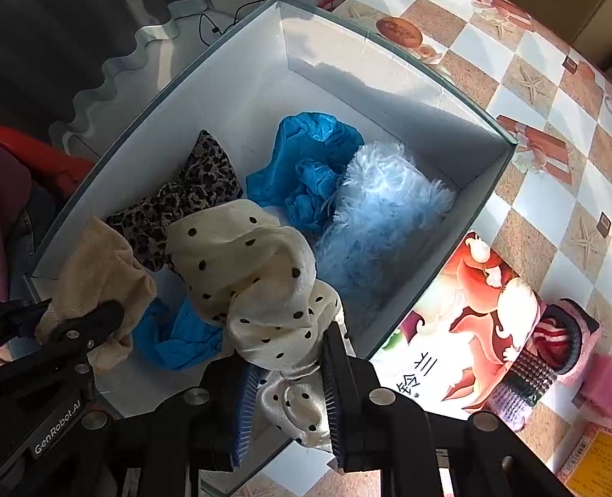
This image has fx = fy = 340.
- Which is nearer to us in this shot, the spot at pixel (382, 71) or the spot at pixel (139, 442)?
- The spot at pixel (139, 442).
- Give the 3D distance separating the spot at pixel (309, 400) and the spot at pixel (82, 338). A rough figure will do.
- About 112 millimeters.
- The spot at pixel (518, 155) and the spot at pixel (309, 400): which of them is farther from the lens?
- The spot at pixel (518, 155).
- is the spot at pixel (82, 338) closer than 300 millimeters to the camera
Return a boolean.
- True
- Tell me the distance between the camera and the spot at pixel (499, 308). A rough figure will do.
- About 192 millimeters.
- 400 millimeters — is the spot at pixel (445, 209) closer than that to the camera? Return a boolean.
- True
